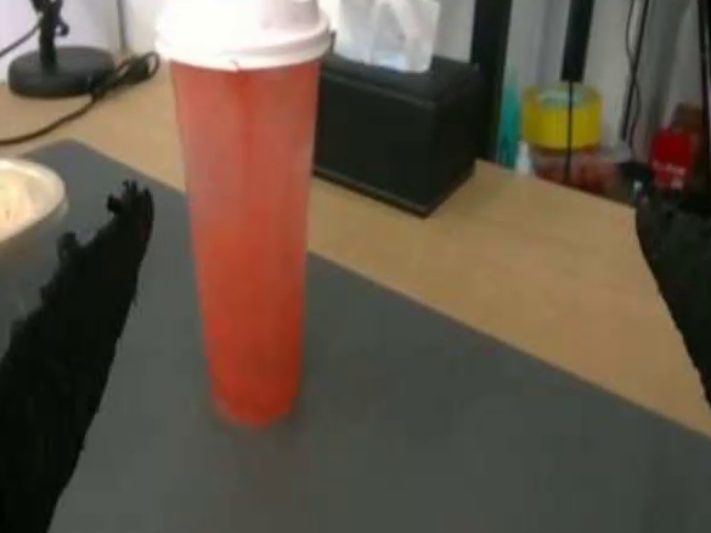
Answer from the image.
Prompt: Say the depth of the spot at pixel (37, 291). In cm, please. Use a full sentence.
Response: The distance from the camera to the spot at pixel (37, 291) is 8.8 centimeters.

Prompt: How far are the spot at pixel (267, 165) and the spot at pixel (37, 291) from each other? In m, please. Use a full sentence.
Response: Taking depth into account, the spot at pixel (267, 165) and the spot at pixel (37, 291) are 0.205 meters apart.

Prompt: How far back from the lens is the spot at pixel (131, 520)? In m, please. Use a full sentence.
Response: The spot at pixel (131, 520) lies at roughly 0.322 meters from the camera.

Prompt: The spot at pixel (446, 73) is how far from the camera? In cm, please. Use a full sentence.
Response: The spot at pixel (446, 73) appears at a camera distance of 58.7 centimeters.

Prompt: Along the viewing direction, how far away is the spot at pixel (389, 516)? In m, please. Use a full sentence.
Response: The distance between the lens and the spot at pixel (389, 516) is 0.329 meters.

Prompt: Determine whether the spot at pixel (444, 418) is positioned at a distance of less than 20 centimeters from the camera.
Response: Nope.

